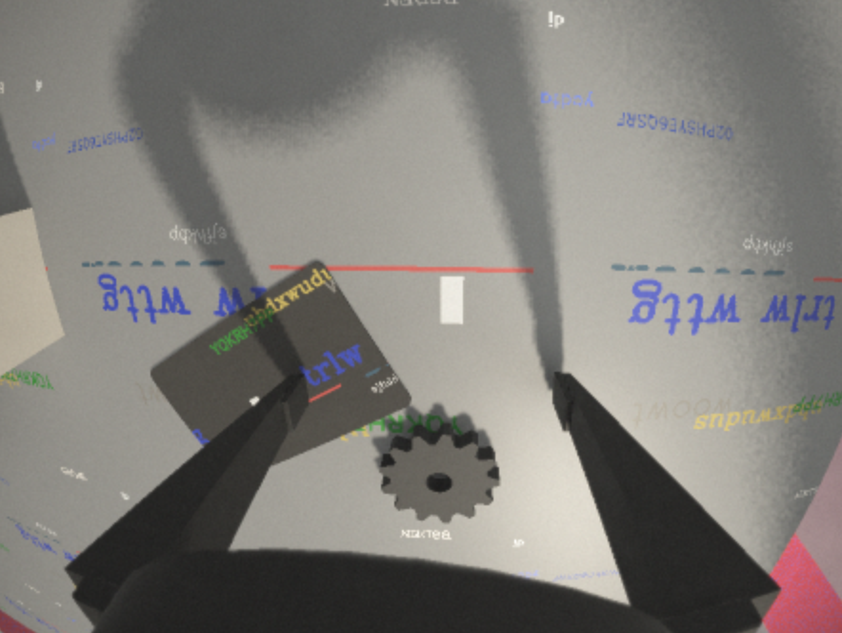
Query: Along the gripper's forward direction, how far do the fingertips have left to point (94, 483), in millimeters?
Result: 7
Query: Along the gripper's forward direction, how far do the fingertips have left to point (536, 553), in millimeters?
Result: 6
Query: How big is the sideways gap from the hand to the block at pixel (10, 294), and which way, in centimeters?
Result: left by 15.4
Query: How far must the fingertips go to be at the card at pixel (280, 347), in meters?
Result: 0.049
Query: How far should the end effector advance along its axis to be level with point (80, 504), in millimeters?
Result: 7
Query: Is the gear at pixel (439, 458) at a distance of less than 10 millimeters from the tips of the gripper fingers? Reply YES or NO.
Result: NO.
